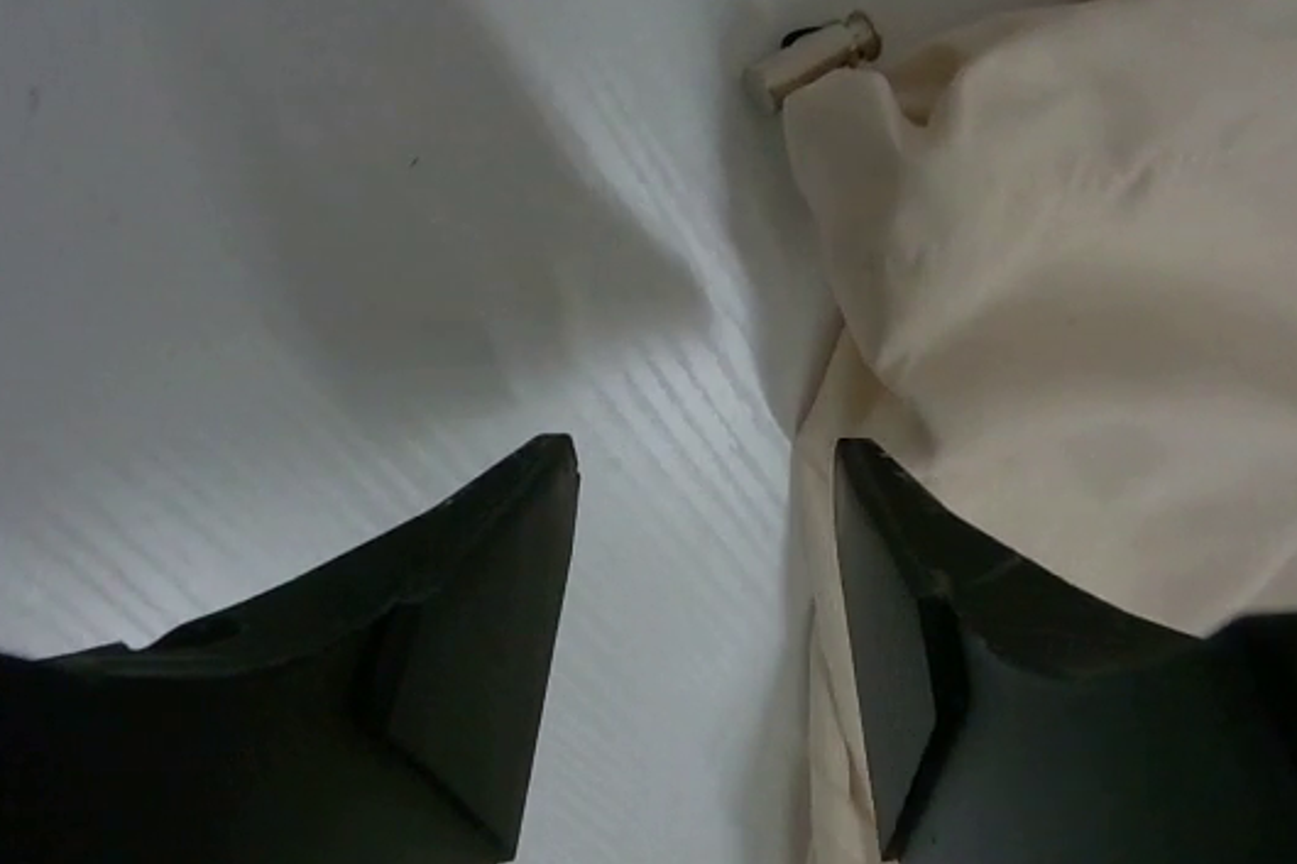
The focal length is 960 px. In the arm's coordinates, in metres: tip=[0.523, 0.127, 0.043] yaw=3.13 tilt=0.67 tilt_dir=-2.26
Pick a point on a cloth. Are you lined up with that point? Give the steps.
Cloth: pixel (1082, 277)
Where the gripper would land if lowered vertically: (653, 391)
Offset right in the image: about 0.091 m
Offset up in the image: about 0.010 m
Image right, in the arm's axes = (cos(yaw), sin(yaw)) = (cos(3.13), sin(3.13)) = (-1.000, 0.012)
Image up, in the arm's axes = (-sin(yaw), cos(yaw)) = (-0.012, -1.000)
Move = offset right * image right + offset up * image up = 0.091 * (-1.000, 0.012) + 0.010 * (-0.012, -1.000) = (-0.091, -0.009) m
Target = tip + move = (0.523, 0.127) + (-0.091, -0.009) = (0.432, 0.118) m
Length of the move = sqrt((-0.091)^2 + (-0.009)^2) = 0.091 m
Lined up (within 0.02 m)? 0.091 >= 0.02, so no
